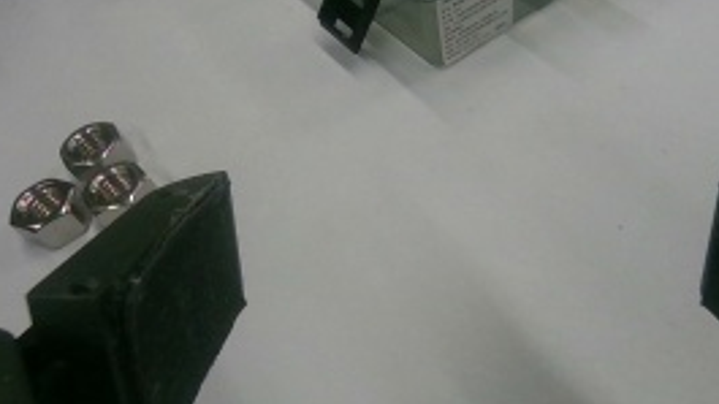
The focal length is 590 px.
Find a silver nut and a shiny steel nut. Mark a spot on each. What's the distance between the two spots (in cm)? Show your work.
Silver nut: pixel (50, 215), depth ≈ 19.0 cm
Shiny steel nut: pixel (93, 147), depth ≈ 20.6 cm
Gap across the image ≈ 2.4 cm
Depth gap = 20.6 - 19.0 = 1.6 cm
Total distance = √(gap across the image² + depth gap²) = √(2.4² + 1.6²) = 2.9 cm
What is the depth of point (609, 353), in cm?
15.4
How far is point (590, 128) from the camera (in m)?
0.20
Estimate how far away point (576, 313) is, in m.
0.16
